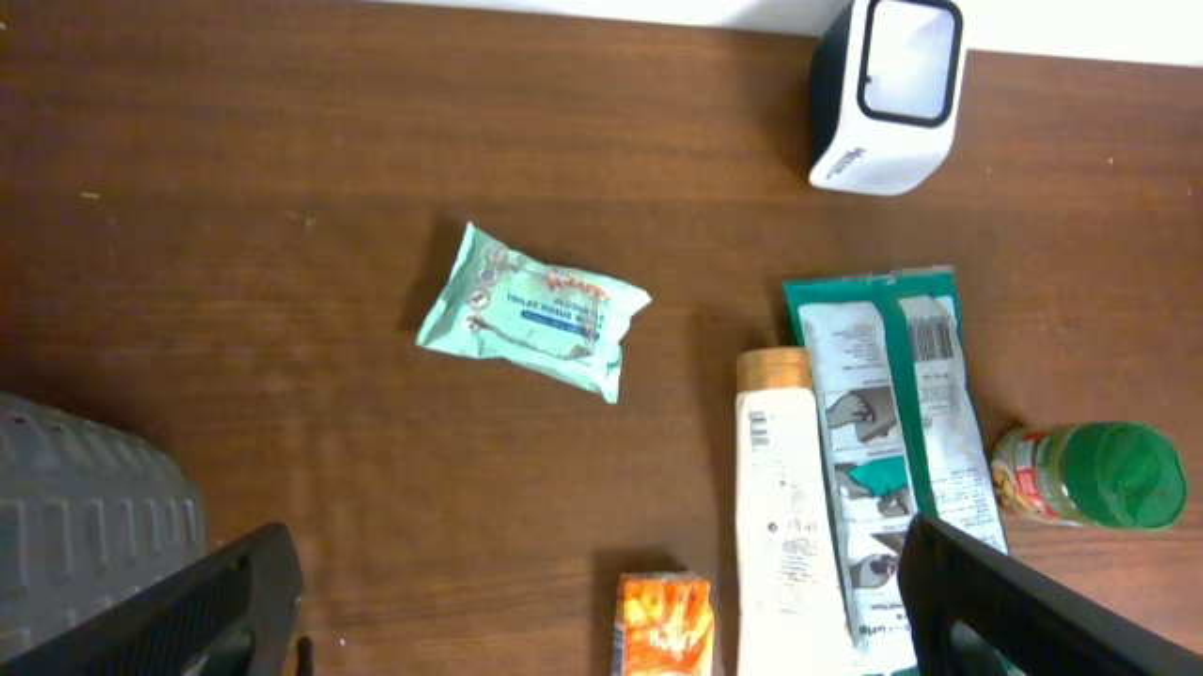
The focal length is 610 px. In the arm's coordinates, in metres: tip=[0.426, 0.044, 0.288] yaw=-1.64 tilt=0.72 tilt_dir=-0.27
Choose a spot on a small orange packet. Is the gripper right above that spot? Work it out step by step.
Small orange packet: at (666, 616)
Where the gripper would land: (518, 505)
Error right in the image ≈ 0.088 m
Error up in the image ≈ -0.062 m
Image right, in the arm's axes = (cos(yaw), sin(yaw)) = (cos(-1.64), sin(-1.64)) = (-0.069, -0.998)
Image up, in the arm's axes = (-sin(yaw), cos(yaw)) = (0.998, -0.069)
Move = error right * image right + error up * image up = 0.088 * (-0.069, -0.998) + (-0.062) * (0.998, -0.069) = (-0.068, -0.084) m
Target = tip + move = (0.426, 0.044) + (-0.068, -0.084) = (0.358, -0.040) m
Distance to move = sqrt((-0.068)^2 + (-0.084)^2) = 0.108 m
Lined up (within 0.02 m)? 0.108 >= 0.02, so no
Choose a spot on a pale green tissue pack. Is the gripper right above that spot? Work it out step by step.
Pale green tissue pack: at (529, 312)
Where the gripper would land: (518, 505)
Error right in the image ≈ -0.001 m
Error up in the image ≈ 0.113 m
Image right, in the arm's axes = (cos(yaw), sin(yaw)) = (cos(-1.64), sin(-1.64)) = (-0.069, -0.998)
Image up, in the arm's axes = (-sin(yaw), cos(yaw)) = (0.998, -0.069)
Move = error right * image right + error up * image up = -0.001 * (-0.069, -0.998) + 0.113 * (0.998, -0.069) = (0.113, -0.007) m
Target = tip + move = (0.426, 0.044) + (0.113, -0.007) = (0.539, 0.037) m
Distance to move = sqrt(0.113^2 + (-0.007)^2) = 0.113 m
Lined up (within 0.02 m)? 0.113 >= 0.02, so no
